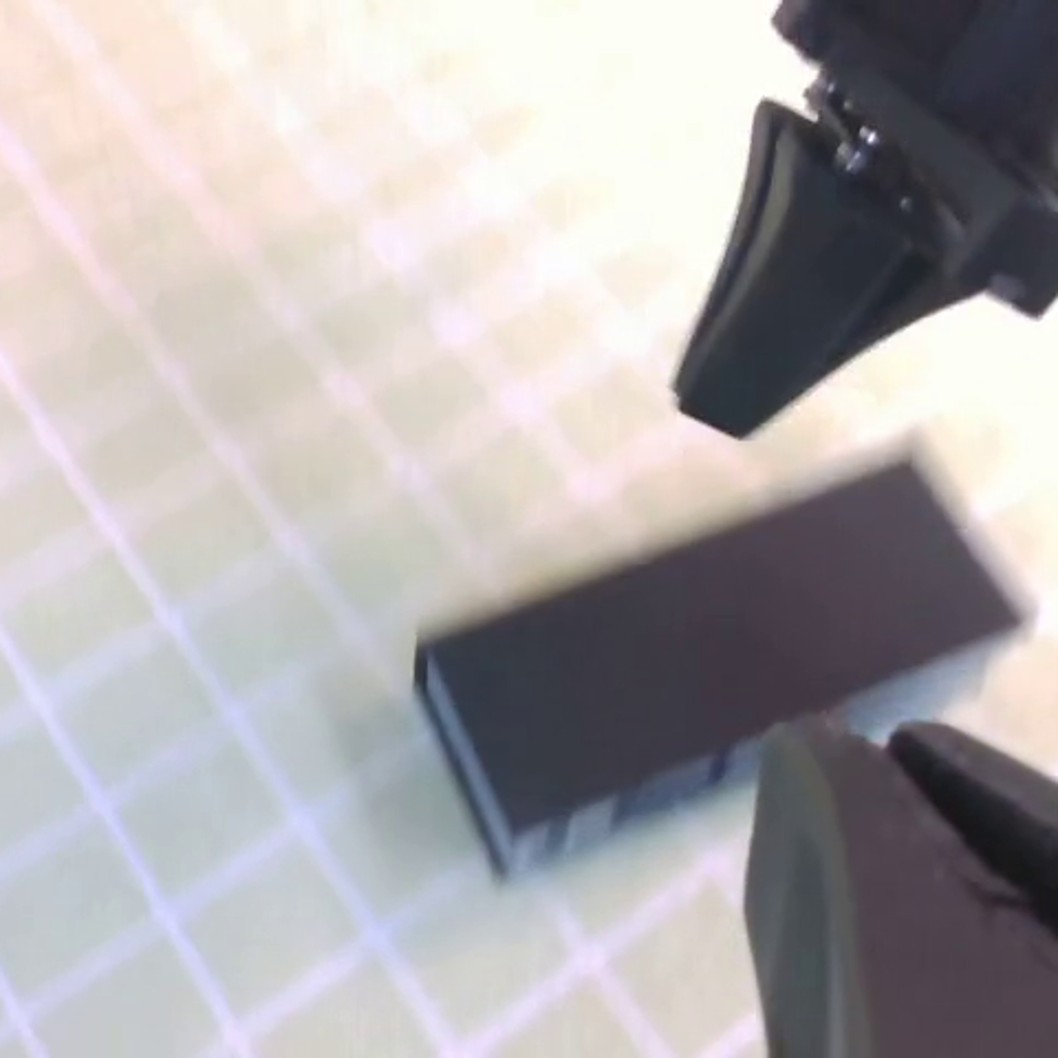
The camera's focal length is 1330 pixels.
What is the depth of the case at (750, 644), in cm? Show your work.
Real size ≈ 16.2 cm
Edges: (451, 764), (981, 552)
Size in pixels = √((981 - 451)² + (764 - 552)²) = 571 px
Depth = focal length · real size / size in pixels = 1330 · 16.2 / 571 = 37.7 cm
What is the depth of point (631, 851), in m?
0.385
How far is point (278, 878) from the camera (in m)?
0.384
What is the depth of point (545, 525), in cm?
43.3
